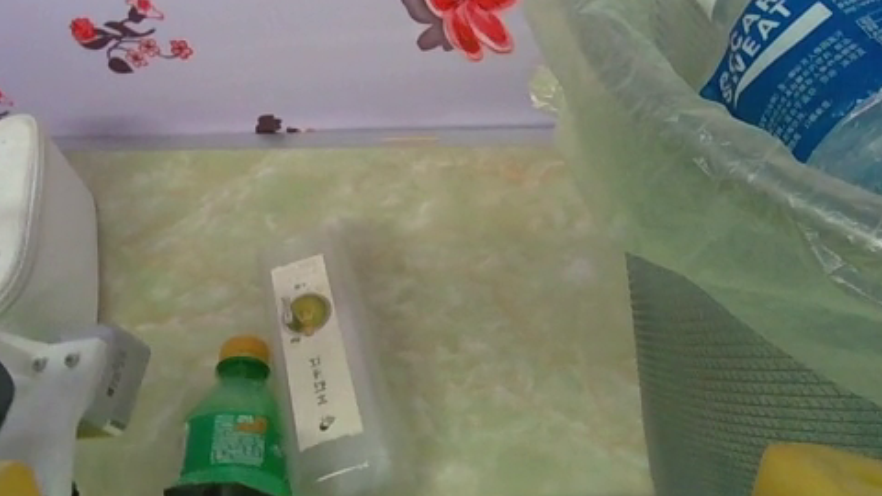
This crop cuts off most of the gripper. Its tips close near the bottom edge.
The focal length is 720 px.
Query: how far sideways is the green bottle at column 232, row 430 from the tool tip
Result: left: 7.8 centimeters
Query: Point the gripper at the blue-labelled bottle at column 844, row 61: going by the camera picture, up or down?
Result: up
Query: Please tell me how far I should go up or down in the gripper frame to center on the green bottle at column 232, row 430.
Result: down: 18.1 centimeters
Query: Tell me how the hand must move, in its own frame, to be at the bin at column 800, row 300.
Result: right: 6.9 centimeters, then up: 0.8 centimeters, then forward: 3.3 centimeters
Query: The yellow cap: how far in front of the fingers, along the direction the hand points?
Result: approximately 27.8 centimeters
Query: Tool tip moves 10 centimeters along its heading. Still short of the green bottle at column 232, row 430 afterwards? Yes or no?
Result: yes
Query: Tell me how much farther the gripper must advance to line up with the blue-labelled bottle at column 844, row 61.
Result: approximately 11.8 centimeters
